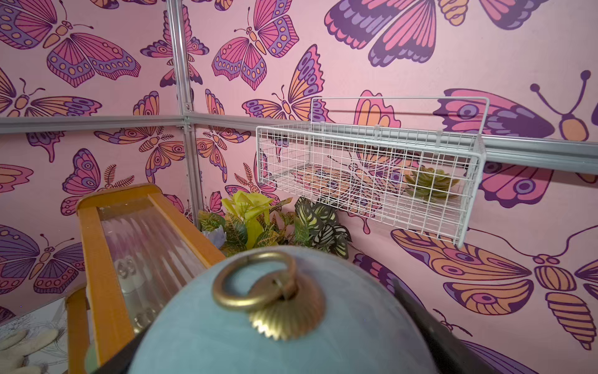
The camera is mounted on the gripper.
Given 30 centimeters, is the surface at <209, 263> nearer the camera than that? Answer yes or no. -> yes
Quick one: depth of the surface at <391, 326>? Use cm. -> The surface at <391, 326> appears at a camera distance of 6.4 centimeters.
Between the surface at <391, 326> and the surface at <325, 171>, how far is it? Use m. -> In the real scene, the surface at <325, 171> and the surface at <391, 326> are separated by 0.419 meters, point to point.
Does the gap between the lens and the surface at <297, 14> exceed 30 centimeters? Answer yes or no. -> yes
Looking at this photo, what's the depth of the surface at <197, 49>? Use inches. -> Along the camera's viewing axis, the surface at <197, 49> is 25.5 inches out.
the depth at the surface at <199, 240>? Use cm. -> The estimated depth of the surface at <199, 240> from the camera is 24.7 centimeters.
